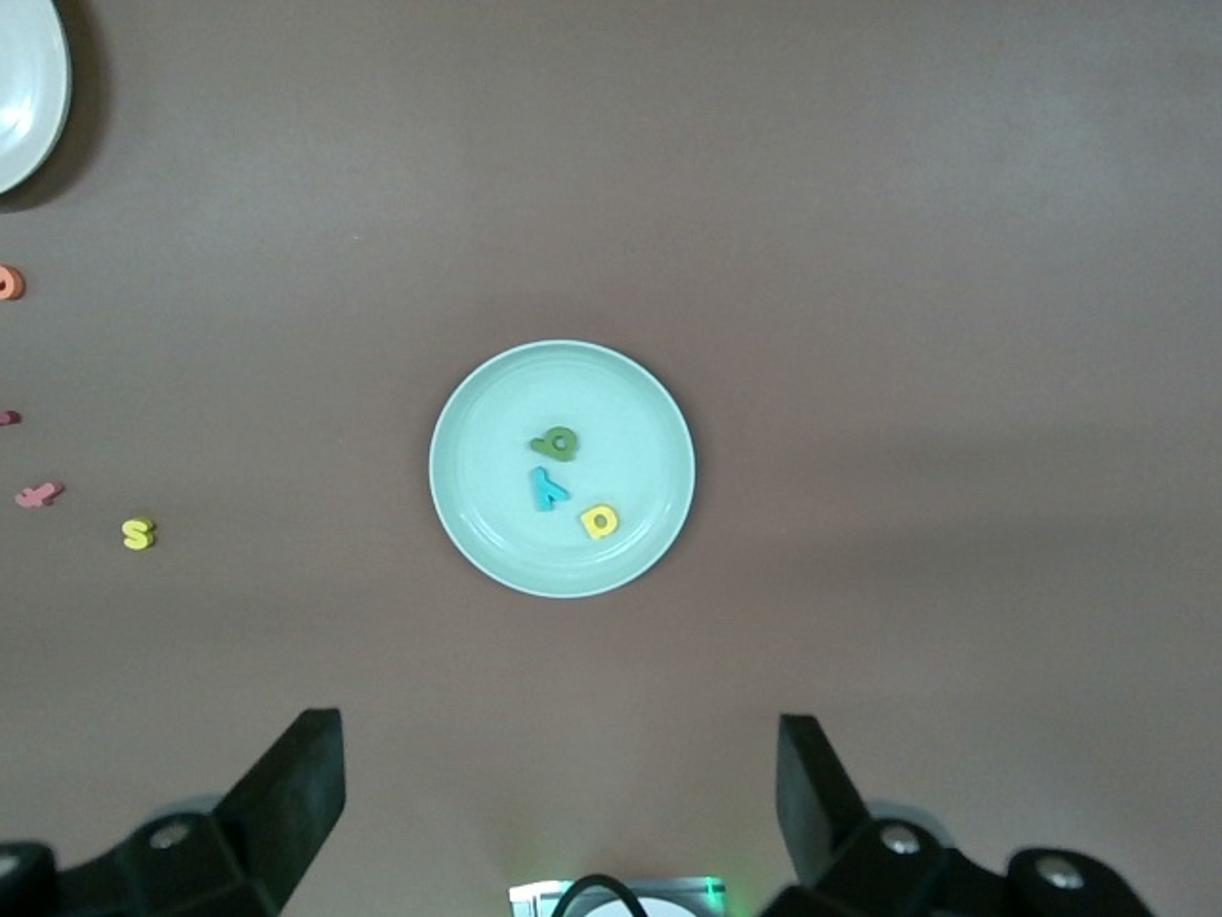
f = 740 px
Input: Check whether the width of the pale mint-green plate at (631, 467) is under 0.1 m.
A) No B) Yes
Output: A) No
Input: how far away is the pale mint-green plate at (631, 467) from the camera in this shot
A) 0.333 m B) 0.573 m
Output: B) 0.573 m
